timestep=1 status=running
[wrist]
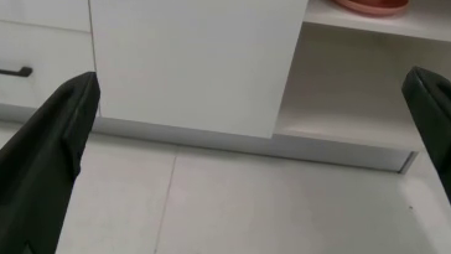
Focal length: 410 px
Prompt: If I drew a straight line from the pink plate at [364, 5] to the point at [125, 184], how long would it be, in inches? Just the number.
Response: 24.2

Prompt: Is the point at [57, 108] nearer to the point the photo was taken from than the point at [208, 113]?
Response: yes

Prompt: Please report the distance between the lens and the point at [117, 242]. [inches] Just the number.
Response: 31.5

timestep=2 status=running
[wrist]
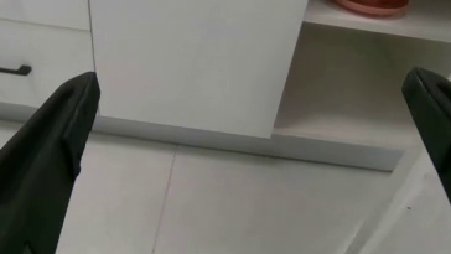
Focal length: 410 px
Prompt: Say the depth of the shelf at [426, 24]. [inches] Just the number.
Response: 30.2

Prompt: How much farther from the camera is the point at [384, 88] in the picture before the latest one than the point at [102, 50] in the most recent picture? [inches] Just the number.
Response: 10.2

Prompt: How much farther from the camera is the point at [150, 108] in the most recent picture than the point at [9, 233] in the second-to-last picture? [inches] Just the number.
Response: 31.2

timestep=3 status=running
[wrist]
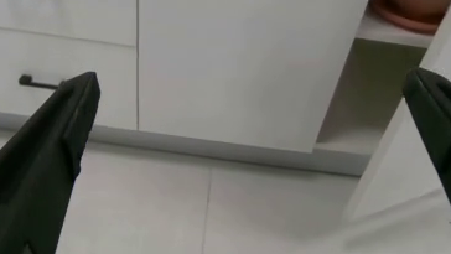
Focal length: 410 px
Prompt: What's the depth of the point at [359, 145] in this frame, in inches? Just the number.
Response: 36.3

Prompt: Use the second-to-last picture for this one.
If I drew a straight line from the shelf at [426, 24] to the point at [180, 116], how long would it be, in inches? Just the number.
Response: 20.6

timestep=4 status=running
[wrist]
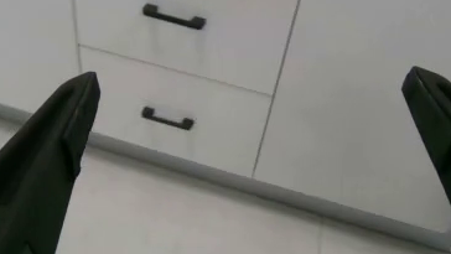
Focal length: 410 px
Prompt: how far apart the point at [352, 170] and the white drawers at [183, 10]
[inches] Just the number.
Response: 16.2

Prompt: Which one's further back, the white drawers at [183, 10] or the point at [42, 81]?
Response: point at [42, 81]

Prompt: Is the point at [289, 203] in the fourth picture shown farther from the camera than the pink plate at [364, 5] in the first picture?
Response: yes

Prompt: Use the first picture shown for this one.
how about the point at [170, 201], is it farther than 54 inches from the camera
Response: no

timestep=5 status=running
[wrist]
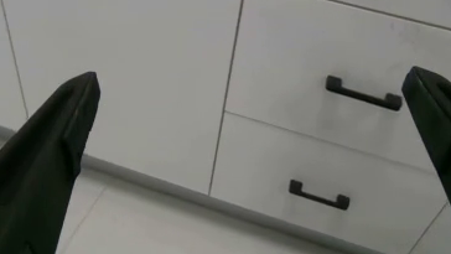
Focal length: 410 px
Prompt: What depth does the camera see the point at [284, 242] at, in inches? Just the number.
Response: 32.5

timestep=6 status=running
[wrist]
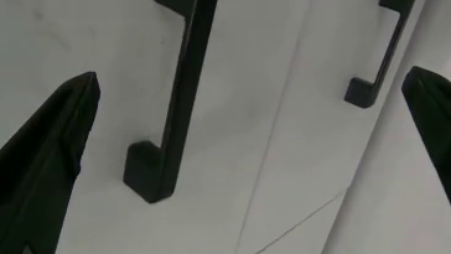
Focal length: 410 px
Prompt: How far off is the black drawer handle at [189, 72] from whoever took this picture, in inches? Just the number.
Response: 5.9

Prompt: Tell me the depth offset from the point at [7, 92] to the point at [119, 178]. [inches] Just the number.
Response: 1.8

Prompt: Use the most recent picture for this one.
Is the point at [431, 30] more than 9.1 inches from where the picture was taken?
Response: yes

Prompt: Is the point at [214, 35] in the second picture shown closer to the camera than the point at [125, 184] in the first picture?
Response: yes

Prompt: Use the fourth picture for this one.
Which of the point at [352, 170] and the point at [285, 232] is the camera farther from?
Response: point at [285, 232]

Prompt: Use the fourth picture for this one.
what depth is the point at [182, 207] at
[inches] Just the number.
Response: 34.2

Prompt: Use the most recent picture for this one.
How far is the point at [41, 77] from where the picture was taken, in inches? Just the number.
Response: 4.9

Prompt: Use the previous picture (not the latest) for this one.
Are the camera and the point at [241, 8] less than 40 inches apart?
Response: yes

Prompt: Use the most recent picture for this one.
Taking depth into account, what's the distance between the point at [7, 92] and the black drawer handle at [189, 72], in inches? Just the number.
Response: 2.4

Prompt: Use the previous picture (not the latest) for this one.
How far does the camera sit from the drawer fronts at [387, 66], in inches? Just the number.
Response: 20.2

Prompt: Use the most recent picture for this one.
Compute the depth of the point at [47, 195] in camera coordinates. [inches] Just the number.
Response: 3.6

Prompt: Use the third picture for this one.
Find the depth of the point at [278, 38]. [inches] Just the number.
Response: 28.1

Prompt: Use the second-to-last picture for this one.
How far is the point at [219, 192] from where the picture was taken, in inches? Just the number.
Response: 29.2

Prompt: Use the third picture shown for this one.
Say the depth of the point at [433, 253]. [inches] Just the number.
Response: 34.4

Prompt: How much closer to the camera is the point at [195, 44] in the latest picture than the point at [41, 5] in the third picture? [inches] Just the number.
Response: 22.1

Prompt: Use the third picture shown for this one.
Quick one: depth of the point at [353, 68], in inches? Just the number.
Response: 42.8

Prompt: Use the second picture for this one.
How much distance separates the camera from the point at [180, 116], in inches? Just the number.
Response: 34.4

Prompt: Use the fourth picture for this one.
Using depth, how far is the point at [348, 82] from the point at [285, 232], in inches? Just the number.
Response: 14.6

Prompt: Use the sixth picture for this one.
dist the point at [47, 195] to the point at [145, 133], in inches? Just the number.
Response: 2.9

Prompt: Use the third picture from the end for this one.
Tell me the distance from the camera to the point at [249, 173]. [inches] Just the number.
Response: 32.2

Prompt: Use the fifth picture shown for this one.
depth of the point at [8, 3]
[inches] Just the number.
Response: 24.5

